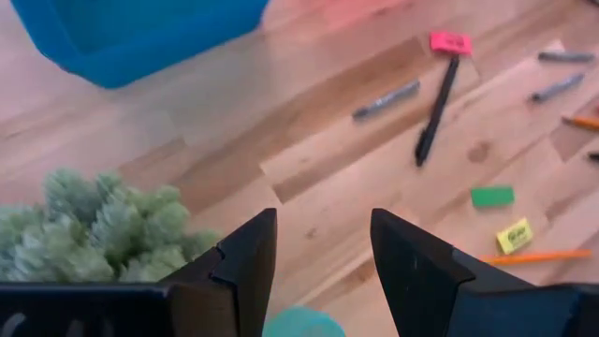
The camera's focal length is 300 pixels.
If you crop this photo a little at a time from the top edge, which of the red eraser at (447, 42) or the grey crayon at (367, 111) gets cut off first?
the red eraser

To tow the red eraser toward the nearer side edge of the picture, do you pull it left?
no

If the gripper's shell got scuffed by the red eraser, which side, left or right in the camera's view, would the scuff most likely be on?
right

